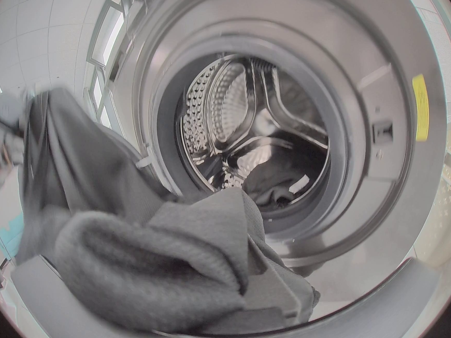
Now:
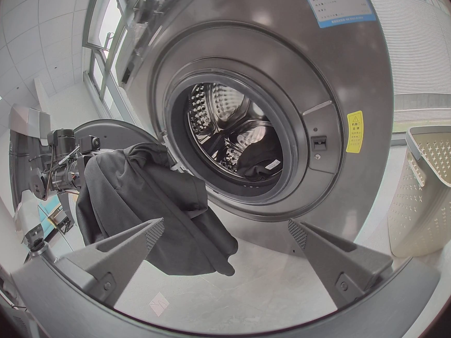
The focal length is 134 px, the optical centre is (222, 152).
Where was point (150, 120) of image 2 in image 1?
[134, 127]
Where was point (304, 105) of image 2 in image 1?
[359, 70]
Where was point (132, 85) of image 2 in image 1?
[118, 82]
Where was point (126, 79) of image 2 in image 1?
[114, 76]
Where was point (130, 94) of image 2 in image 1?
[116, 96]
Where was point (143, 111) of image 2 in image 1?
[128, 117]
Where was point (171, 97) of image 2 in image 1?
[159, 86]
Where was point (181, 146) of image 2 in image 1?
[167, 161]
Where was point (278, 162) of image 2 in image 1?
[306, 180]
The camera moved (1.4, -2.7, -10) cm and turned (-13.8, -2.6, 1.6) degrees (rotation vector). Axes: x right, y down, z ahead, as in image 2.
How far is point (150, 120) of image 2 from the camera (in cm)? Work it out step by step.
In image 1: (134, 127)
Lens distortion: too large to triangulate
Depth by eye ≈ 37.3 cm
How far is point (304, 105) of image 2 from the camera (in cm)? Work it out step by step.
In image 1: (359, 70)
Lens distortion: too large to triangulate
Depth by eye ≈ 14.7 cm
